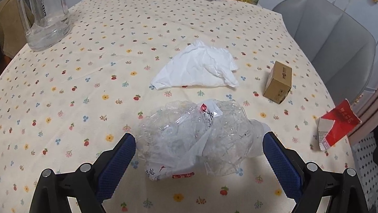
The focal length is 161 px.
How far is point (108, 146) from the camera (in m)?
0.121
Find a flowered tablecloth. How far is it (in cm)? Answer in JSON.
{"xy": [94, 68], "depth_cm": 18.4}
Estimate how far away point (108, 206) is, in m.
0.086
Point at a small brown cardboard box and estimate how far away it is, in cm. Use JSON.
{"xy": [278, 85], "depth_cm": 17.1}
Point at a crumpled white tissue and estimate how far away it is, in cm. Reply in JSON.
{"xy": [198, 70], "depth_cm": 18.7}
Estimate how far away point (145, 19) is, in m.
0.295
